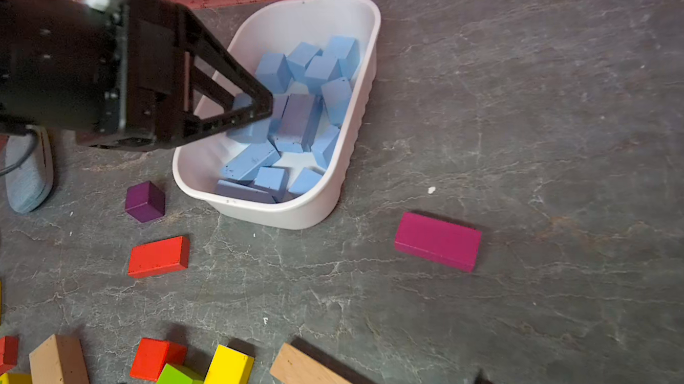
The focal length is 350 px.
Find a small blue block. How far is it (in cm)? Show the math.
Position in the image: (273, 72)
Endpoints: (261, 58), (288, 85)
Size in pixels = √((288 - 261)² + (85 - 58)²) = 38 px
Real size ≈ 4.3 cm
Distance from the camera = focal length · real size / size in pixels = 350 · 4.3 / 38 = 39.6 cm
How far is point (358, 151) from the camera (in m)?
0.35
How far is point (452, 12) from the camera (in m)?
0.40
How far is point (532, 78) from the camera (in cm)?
32.9
